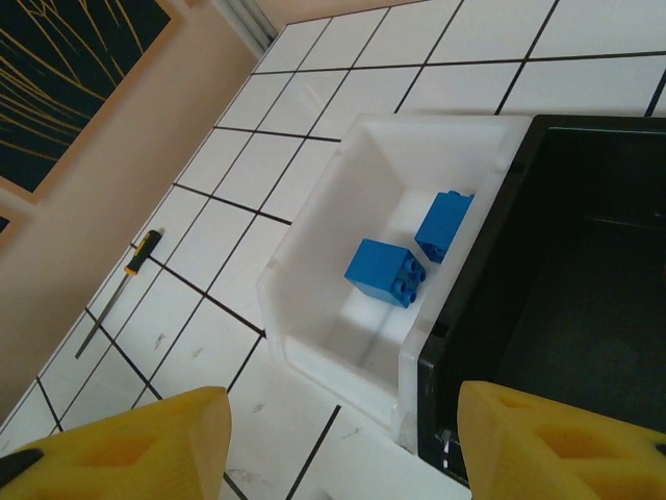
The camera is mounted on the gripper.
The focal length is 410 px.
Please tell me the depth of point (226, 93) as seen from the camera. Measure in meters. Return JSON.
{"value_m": 0.663}
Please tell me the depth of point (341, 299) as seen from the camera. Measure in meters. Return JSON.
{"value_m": 0.310}
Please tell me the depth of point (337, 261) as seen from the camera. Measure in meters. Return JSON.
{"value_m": 0.298}
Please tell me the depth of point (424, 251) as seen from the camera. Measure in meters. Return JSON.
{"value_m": 0.280}
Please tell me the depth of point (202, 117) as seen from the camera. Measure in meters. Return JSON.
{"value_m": 0.644}
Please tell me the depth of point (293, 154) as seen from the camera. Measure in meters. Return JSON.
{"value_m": 0.450}
